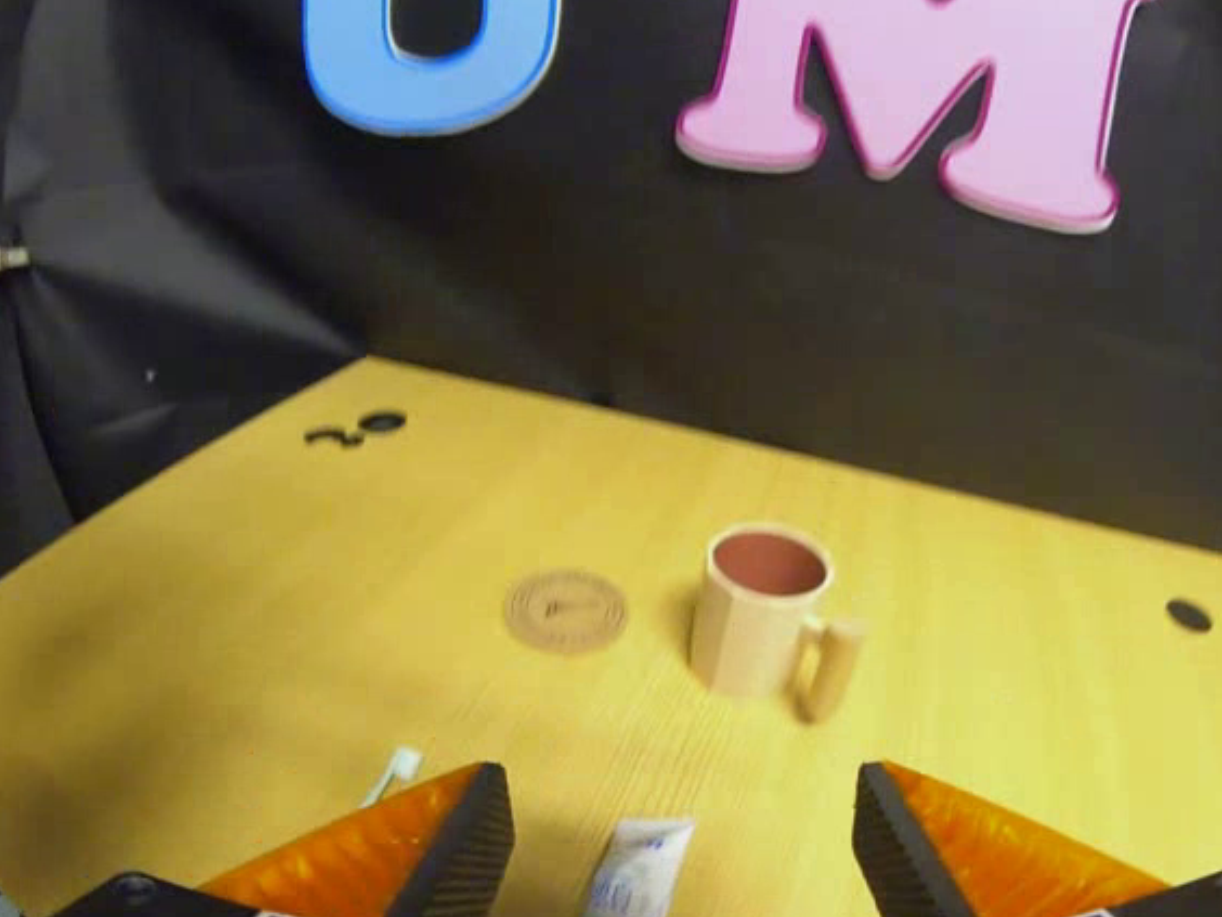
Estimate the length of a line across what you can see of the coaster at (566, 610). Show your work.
Real span ≈ 8.5 cm
Edge pixels: (505, 612), (625, 612)
Apparent span = 625 - 505 = 120 px
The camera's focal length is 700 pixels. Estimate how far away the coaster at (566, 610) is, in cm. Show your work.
Distance = focal length × real span / apparent span = 700 × 8.5 / 120 = 49.6 cm
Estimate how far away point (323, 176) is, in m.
0.613
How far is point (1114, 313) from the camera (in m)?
0.498
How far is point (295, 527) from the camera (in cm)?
52.8
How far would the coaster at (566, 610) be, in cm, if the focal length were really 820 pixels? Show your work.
Distance = focal length × real span / apparent span = 820 × 8.5 / 120 = 58.1 cm
